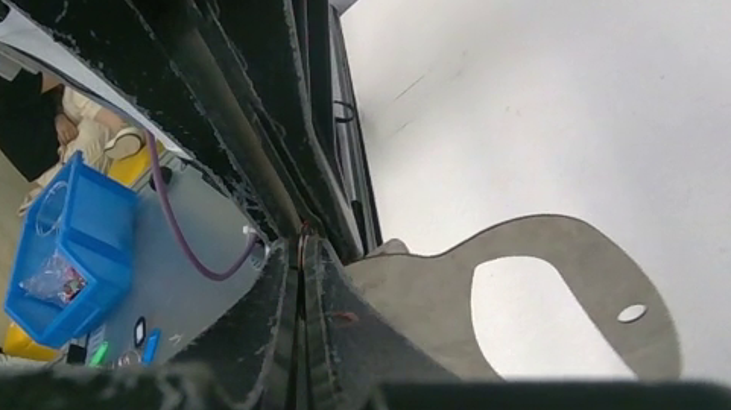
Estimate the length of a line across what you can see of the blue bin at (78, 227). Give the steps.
Physical span ≈ 24.4 cm
Opposite edges: (23, 329), (122, 187)
Span in pixels = sqrt((122 - 23)^2 + (329 - 187)^2) = 173 px
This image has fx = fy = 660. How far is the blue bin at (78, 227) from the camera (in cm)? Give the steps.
Distance = focal length * physical span / span in pixels = 660 * 24.4 / 173 = 93.1 cm
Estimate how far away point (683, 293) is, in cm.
34.2
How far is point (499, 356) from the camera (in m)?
0.407
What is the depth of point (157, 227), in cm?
91.8
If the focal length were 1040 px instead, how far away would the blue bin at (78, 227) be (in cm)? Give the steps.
Distance = focal length * physical span / span in pixels = 1040 * 24.4 / 173 = 146.7 cm
